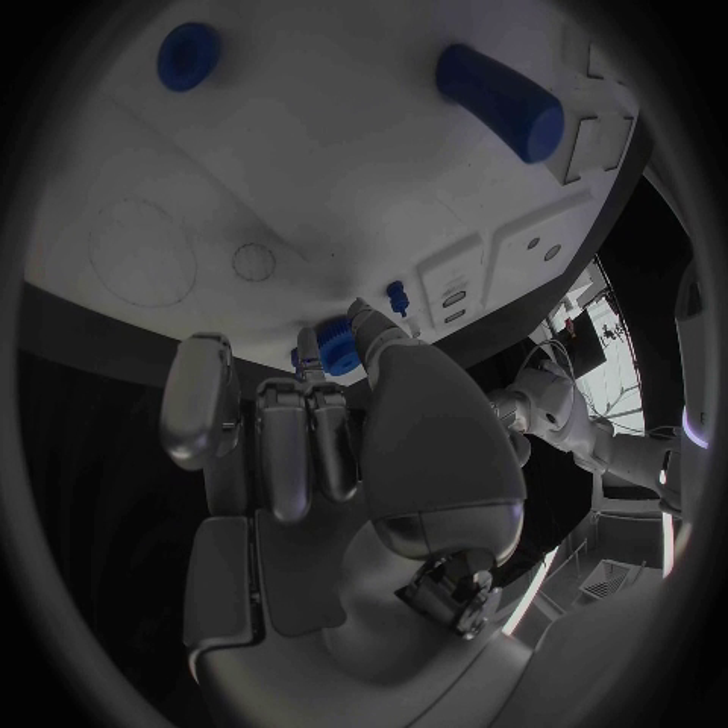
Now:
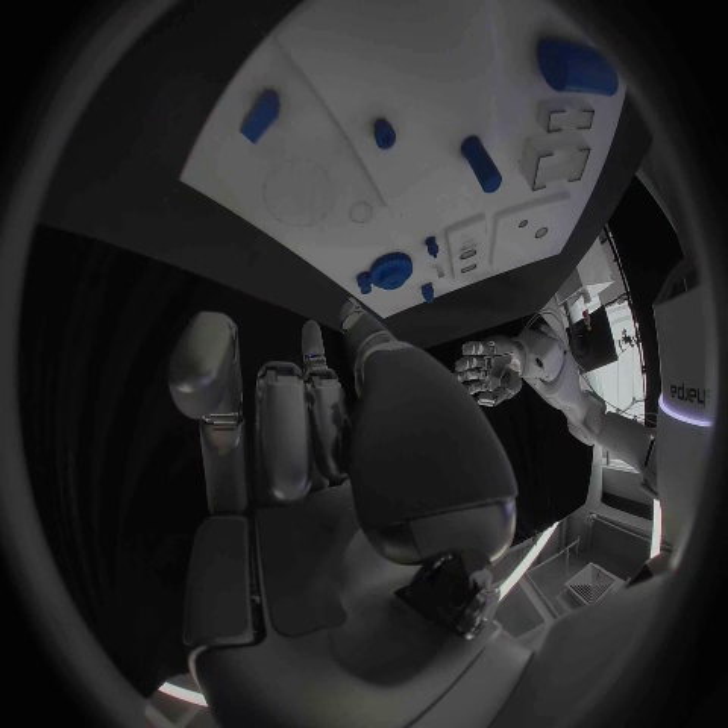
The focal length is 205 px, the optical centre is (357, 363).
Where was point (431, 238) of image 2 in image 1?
[395, 285]
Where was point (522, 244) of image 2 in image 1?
[524, 272]
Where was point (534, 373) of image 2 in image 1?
[543, 427]
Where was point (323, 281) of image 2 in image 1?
[244, 366]
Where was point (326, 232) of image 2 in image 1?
[212, 307]
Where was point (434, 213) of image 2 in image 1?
[394, 241]
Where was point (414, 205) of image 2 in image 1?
[353, 231]
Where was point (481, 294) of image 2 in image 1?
[467, 339]
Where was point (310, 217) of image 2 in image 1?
[174, 290]
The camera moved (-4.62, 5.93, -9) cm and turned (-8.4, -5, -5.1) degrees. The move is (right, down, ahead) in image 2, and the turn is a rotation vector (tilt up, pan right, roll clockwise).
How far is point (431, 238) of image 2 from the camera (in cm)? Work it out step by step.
Same point in image 1: (395, 285)
Lens distortion: too large to triangulate
Depth by eye ≈ 22.7 cm
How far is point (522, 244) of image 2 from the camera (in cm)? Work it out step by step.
Same point in image 1: (524, 272)
Lens distortion: too large to triangulate
Depth by eye ≈ 23.1 cm
